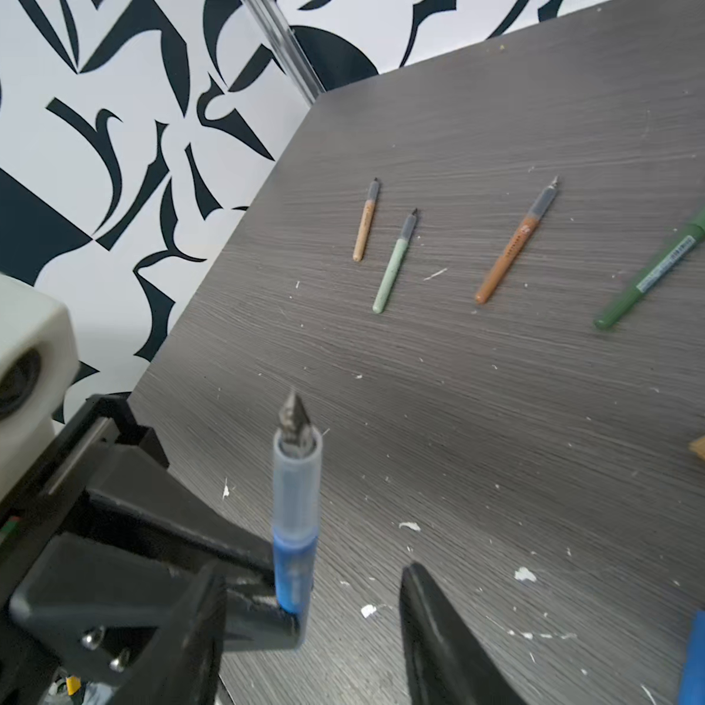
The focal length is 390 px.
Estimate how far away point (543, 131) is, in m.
0.379
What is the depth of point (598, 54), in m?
0.382
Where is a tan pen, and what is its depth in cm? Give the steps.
Position in the image: (529, 224)
Opposite edges: (479, 302), (558, 179)
Size in pixels = √((558 − 479)² + (302 − 179)²) = 146 px
Real size ≈ 12.3 cm
Distance = focal length × real size / size in pixels = 390 × 12.3 / 146 = 32.9 cm
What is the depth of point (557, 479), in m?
0.243
